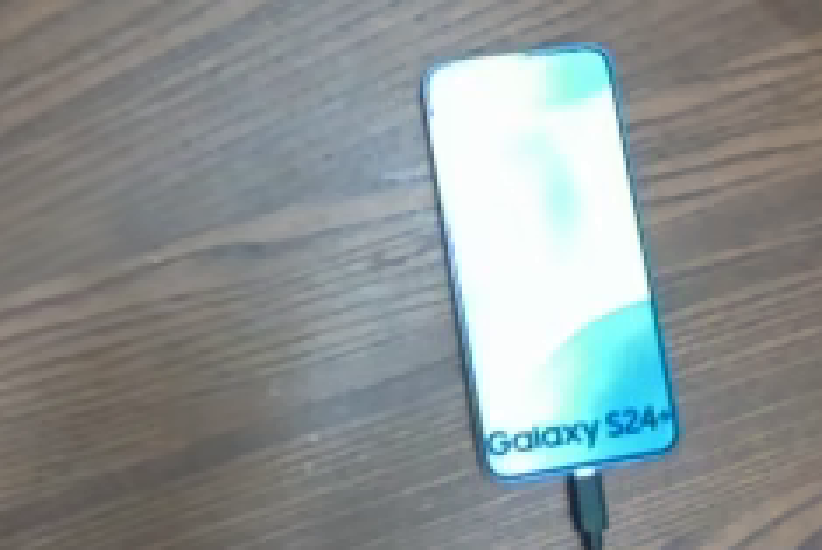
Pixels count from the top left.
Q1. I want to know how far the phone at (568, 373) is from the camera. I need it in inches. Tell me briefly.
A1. Looking through the camera, the phone at (568, 373) is about 17 in away.

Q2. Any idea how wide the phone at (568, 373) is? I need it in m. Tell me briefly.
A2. The width of the phone at (568, 373) is 0.07 m.

